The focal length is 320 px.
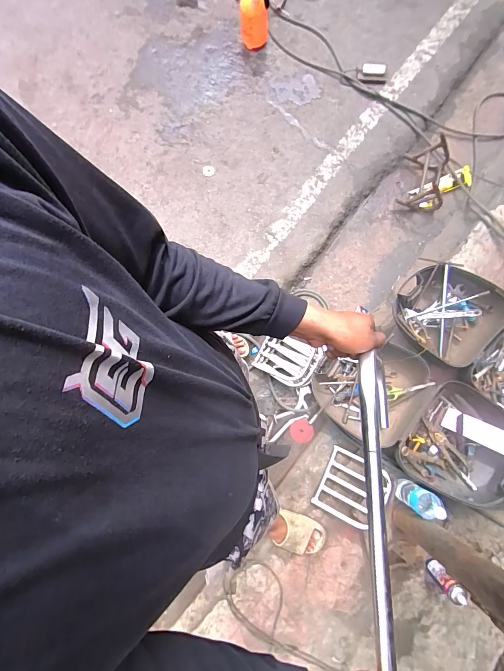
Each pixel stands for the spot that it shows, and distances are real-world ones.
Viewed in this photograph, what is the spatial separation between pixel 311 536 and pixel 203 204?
154.3 cm

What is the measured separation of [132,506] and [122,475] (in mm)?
19

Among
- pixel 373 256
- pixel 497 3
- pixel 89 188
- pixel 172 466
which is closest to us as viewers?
pixel 172 466

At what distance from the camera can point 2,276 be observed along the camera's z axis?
0.461ft

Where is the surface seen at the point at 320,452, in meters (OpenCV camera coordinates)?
(0.283, 0.480, 1.302)

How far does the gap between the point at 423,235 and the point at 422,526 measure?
1262mm

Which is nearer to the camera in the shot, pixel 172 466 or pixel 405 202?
pixel 172 466

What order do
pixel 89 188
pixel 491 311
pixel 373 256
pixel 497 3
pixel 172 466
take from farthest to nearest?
pixel 497 3, pixel 373 256, pixel 491 311, pixel 89 188, pixel 172 466

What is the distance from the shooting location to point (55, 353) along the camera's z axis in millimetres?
149

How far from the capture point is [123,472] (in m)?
0.18

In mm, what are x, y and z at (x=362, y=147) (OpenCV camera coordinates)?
(556, -947, 1590)

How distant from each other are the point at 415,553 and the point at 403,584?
15.2 cm

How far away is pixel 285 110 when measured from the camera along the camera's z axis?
1642 millimetres

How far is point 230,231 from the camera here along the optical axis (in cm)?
154.5

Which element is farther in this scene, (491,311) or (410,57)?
(410,57)

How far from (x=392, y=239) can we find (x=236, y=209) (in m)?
0.79

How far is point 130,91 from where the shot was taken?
5.566ft

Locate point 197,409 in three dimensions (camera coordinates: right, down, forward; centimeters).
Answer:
(-4.3, 5.9, 25.0)

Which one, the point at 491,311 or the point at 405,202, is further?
the point at 405,202

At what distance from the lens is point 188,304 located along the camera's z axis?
15.46 inches

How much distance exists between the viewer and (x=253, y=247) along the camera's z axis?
1522 mm

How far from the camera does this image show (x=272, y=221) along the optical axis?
154.6cm

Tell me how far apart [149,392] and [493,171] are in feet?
6.88
